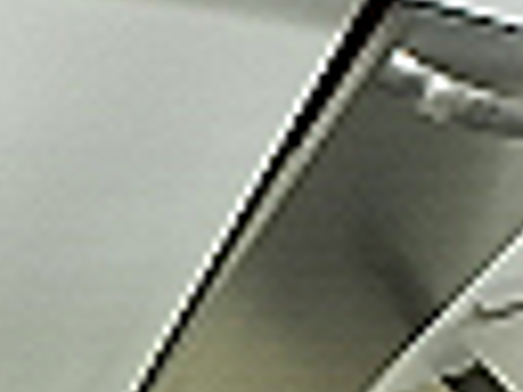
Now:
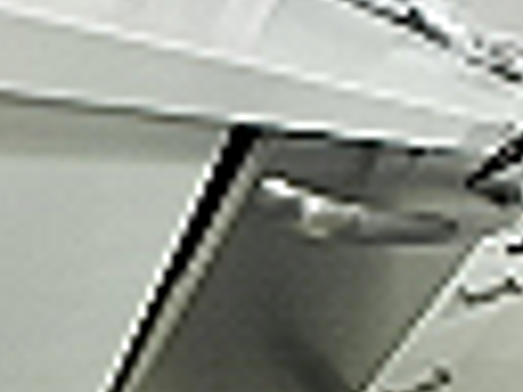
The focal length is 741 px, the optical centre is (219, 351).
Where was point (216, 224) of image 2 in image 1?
[339, 93]
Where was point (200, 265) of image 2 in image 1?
[315, 140]
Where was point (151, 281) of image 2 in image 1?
[265, 151]
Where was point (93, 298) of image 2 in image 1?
[215, 158]
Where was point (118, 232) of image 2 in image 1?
[247, 93]
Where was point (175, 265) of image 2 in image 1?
[294, 135]
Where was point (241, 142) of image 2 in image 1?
[372, 11]
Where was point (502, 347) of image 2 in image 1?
out of view
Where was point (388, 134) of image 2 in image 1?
out of view
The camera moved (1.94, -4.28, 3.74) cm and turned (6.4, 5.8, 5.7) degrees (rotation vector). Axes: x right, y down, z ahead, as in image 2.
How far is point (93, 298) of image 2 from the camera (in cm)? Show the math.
In image 1: (215, 158)
Lens distortion: small
Without the rotation = (215, 158) rotated by (-6.4, -5.8, -5.7) degrees = (126, 248)
Shift in y = 248 - 298 = -50 px
Pixels from centre = 248 - 351 = -103 px
Depth = (focal length · move down - pixels from centre · move ahead) / shift = (741 · (-4.28) - (-103) · 3.74) / (-50) = (-3171.48 - (-385.22)) / (-50) = -2786.26 / (-50) = 55.7 cm
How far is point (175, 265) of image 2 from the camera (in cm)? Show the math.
In image 1: (294, 135)
Lens distortion: small
Without the rotation = (294, 135) rotated by (-6.4, -5.8, -5.7) degrees = (201, 220)
Shift in y = 220 - 265 = -45 px
Pixels from centre = 220 - 351 = -131 px
Depth = (focal length · move down - pixels from centre · move ahead) / shift = (741 · (-4.28) - (-131) · 3.74) / (-45) = (-3171.48 - (-489.94)) / (-45) = -2681.54 / (-45) = 59.6 cm
